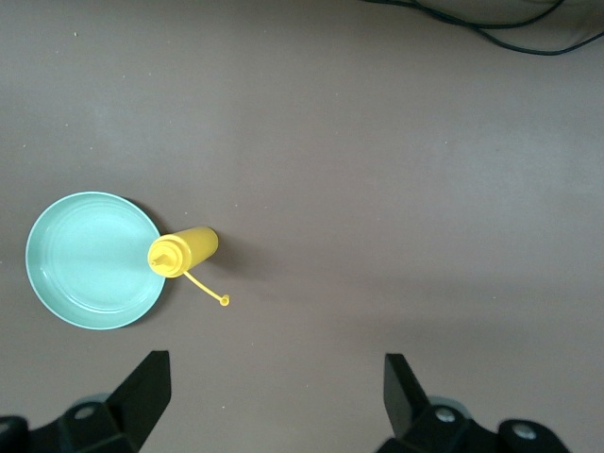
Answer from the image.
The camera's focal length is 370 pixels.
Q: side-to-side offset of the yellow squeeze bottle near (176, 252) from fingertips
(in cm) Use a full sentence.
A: The horizontal offset in the image from the tool tip to the yellow squeeze bottle near (176, 252) is 12.3 cm to the left.
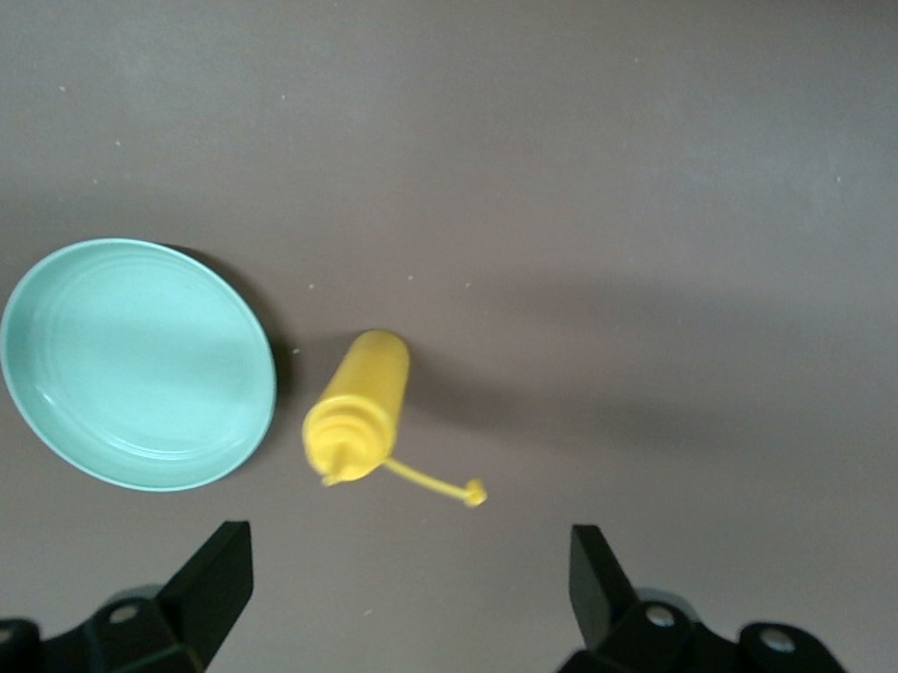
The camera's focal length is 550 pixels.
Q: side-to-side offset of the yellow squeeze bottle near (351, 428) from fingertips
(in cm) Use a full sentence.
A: The horizontal offset in the image from the tool tip to the yellow squeeze bottle near (351, 428) is 4.0 cm to the left.
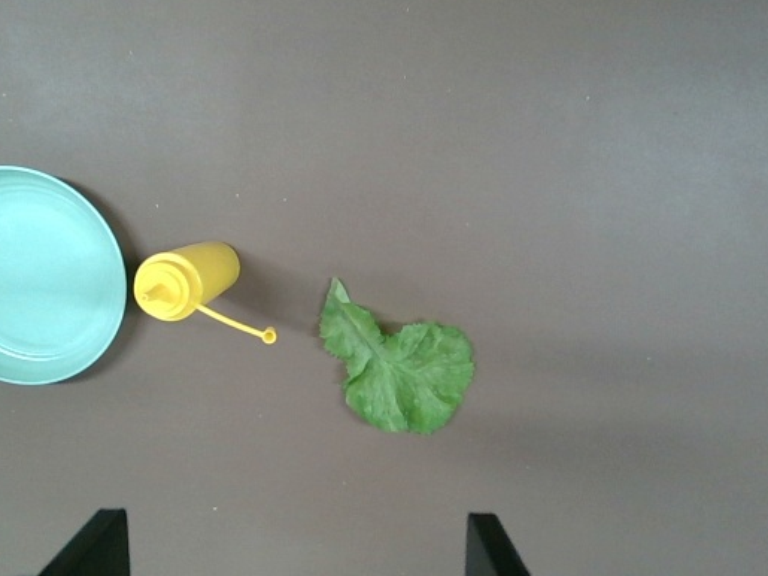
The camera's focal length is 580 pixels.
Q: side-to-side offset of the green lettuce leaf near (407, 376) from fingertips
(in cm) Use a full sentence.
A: The horizontal offset in the image from the tool tip to the green lettuce leaf near (407, 376) is 7.7 cm to the right.
